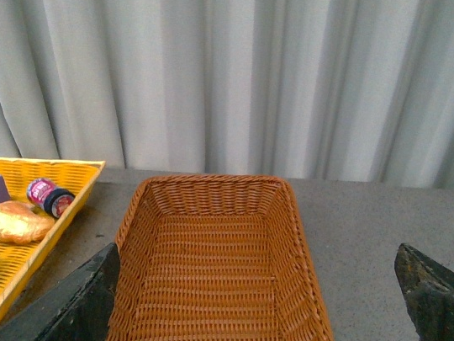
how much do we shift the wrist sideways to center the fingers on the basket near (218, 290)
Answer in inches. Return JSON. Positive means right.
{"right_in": -0.6}

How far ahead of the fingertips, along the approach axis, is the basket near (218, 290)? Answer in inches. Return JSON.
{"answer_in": 8.6}

